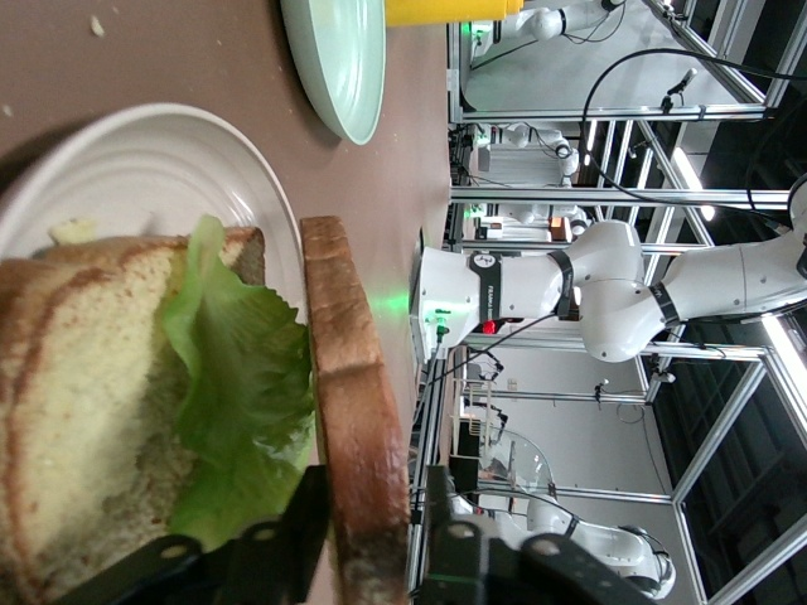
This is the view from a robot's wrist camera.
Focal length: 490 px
> Looking at this frame, should the TCP go left to align with the green lettuce leaf at x=245, y=416? Yes or no?
yes
> The gripper should point straight at the bread slice at x=362, y=446. How far must it move in each in-plane direction? Use centimetres. Digits only. Use signs: + is right and down.
[+0.0, -3.5]
> Estimate how much forward motion is left before the fingertips draw even with the green lettuce leaf at x=245, y=416. Use centimetres. Digits only.
1.7
> Please report the distance between the lens and the bread slice at x=362, y=446. Use centimetres. Digits only.
11.2
> How big a vertical shift, in the end effector's frame, aims the gripper at the green lettuce leaf at x=245, y=416? Use centimetres. Digits only. Count down as positive.
-2.1
